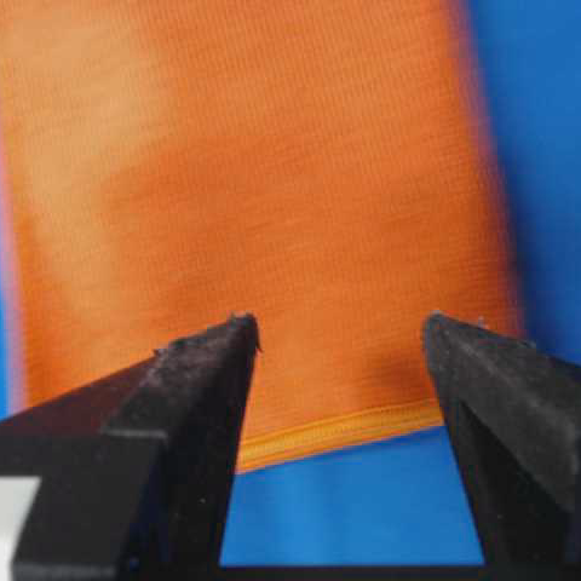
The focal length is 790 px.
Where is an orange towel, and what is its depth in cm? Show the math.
Location: (202, 160)
Edges: (1, 247), (497, 190)
Span in pixels = √((497 − 1)² + (247 − 190)²) = 499 px
Physical span ≈ 15.8 cm
Distance = focal length × physical span / span in pixels = 790 × 15.8 / 499 = 25.0 cm
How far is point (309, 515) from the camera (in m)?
0.219
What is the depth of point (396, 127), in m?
0.220
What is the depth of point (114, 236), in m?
0.234
